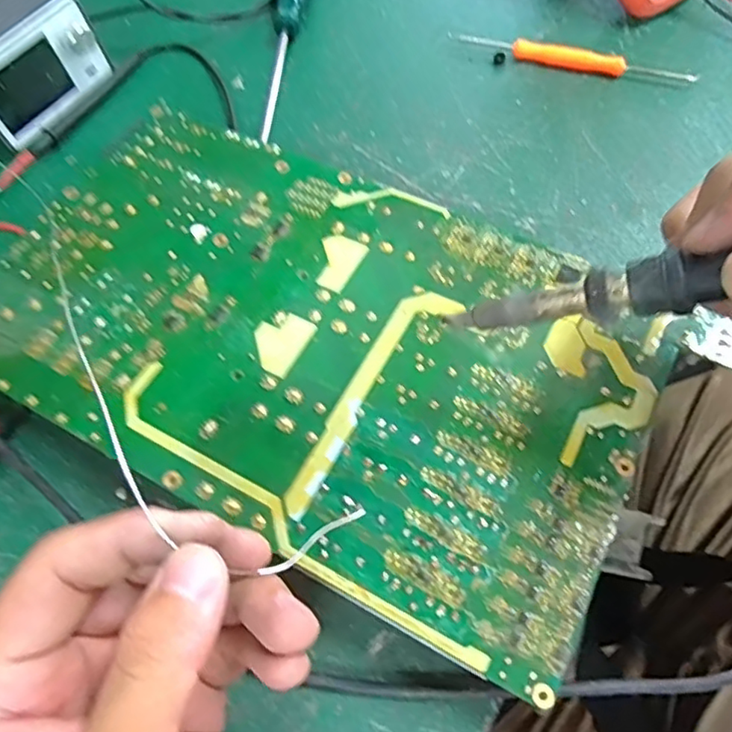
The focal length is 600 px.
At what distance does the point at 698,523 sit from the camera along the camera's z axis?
493mm

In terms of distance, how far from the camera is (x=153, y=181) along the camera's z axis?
1.173 feet

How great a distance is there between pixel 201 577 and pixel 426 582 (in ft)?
0.36

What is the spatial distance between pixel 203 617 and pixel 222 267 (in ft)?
0.67

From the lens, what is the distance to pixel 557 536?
246mm

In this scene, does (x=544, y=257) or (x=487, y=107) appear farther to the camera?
(x=487, y=107)

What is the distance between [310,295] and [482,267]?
90 mm

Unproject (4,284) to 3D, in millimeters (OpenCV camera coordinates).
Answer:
(-194, -44, 329)

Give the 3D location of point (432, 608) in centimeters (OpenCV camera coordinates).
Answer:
(2.6, 9.4, 23.8)

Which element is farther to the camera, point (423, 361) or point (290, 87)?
point (290, 87)

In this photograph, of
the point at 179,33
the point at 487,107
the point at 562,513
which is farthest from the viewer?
the point at 179,33

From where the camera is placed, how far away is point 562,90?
411 millimetres

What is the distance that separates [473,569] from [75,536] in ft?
0.48

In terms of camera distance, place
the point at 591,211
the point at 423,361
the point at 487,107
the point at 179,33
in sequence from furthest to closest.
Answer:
the point at 179,33 > the point at 487,107 > the point at 591,211 > the point at 423,361

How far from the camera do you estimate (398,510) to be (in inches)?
10.10

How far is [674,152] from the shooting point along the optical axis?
1.241 feet

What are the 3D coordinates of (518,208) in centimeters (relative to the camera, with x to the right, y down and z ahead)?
(9.6, -9.9, 36.8)

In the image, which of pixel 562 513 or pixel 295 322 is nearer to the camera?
pixel 562 513

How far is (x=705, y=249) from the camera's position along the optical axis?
18.2 cm

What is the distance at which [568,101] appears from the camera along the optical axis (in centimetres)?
40.6

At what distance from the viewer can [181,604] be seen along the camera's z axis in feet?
0.52

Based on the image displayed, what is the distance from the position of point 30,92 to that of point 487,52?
0.32 metres
